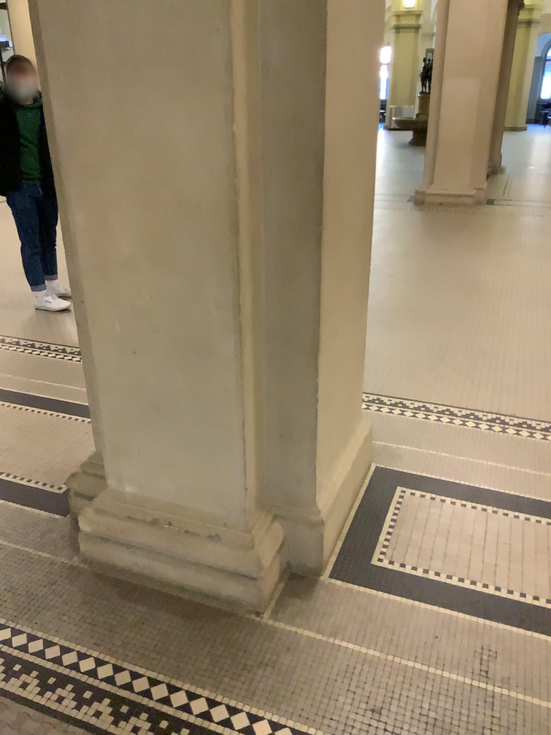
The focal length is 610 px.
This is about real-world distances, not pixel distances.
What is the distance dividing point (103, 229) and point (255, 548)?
1.08 m

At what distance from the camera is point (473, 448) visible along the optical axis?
285 centimetres

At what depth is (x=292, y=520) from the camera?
6.84ft

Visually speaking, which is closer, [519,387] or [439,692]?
[439,692]

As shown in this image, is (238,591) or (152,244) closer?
(152,244)

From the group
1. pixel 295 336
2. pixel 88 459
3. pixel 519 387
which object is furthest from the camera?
pixel 519 387

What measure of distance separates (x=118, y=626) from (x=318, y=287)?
122 cm

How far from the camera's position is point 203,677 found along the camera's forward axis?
1.72 m

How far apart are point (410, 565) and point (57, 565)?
125cm

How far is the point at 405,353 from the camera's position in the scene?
391 cm

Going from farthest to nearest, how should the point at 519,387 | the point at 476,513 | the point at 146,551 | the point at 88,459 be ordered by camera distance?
the point at 519,387, the point at 88,459, the point at 476,513, the point at 146,551

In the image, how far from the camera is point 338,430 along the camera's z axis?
212 cm

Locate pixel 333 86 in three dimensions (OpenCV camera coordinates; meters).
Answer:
(0.15, -0.71, 1.57)

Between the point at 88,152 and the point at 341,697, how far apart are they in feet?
5.42

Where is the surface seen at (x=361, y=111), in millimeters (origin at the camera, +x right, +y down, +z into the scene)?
(277, -785, 1927)

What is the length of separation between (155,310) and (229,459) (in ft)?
1.69

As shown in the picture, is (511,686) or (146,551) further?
(146,551)

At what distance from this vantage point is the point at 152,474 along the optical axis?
80.3 inches

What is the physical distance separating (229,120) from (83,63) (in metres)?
0.42

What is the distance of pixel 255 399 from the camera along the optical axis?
1845 mm

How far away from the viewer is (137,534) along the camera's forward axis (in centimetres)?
207

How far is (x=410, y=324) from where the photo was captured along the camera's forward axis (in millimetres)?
4391

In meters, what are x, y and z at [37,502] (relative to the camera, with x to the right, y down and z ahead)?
(-0.98, 0.59, 2.50)
